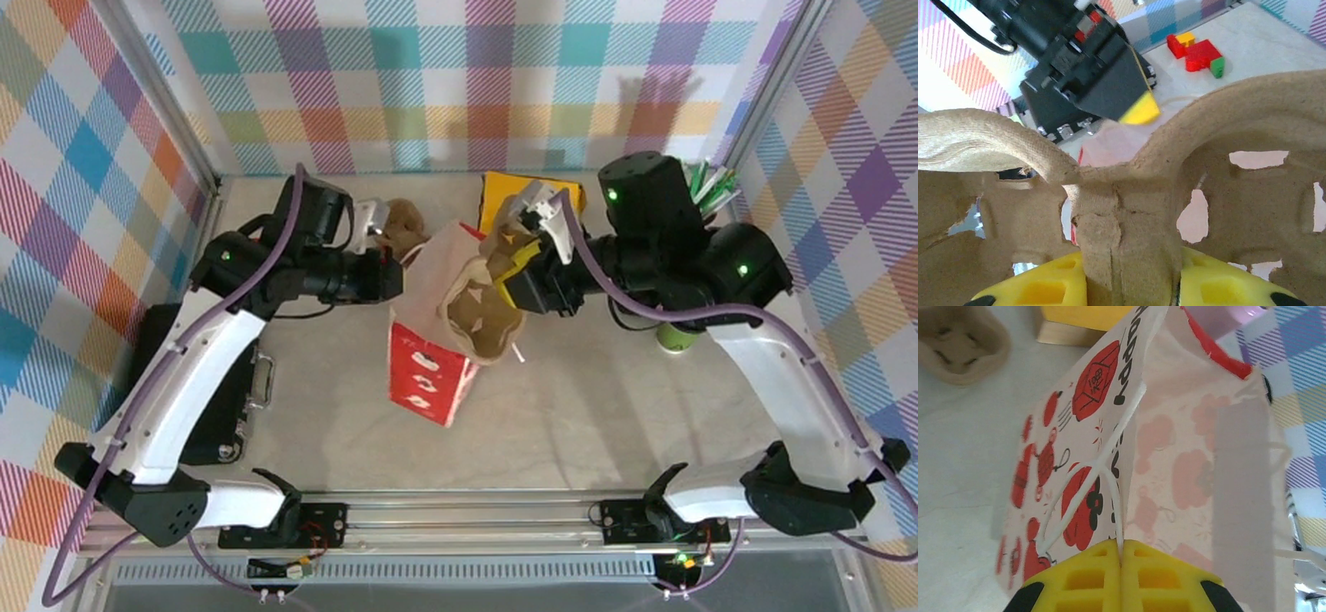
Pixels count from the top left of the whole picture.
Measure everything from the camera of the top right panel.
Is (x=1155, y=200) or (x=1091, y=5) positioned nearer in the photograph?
(x=1155, y=200)

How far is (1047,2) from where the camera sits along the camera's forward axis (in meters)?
0.190

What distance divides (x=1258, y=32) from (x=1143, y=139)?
42.3 cm

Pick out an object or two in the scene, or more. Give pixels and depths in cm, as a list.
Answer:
- pulp carrier (1258,130): 7.6 cm

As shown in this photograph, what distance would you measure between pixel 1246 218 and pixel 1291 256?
22 millimetres

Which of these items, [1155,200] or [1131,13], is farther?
[1131,13]

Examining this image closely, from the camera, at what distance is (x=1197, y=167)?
94 mm

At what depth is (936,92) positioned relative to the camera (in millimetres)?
681

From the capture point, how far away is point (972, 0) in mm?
191

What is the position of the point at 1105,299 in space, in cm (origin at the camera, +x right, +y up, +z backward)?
(-0.4, -3.7, -6.9)

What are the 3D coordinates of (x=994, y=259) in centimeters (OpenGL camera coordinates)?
(-5.6, -4.7, -12.2)

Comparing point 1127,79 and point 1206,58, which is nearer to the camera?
point 1127,79

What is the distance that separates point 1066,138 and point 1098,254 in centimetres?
60.2

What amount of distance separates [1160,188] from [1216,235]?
0.152 feet

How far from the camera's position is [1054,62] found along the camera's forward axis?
0.603 ft

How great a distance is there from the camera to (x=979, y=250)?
0.123 m

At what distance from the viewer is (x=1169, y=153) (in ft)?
0.216

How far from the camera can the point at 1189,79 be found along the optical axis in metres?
0.678
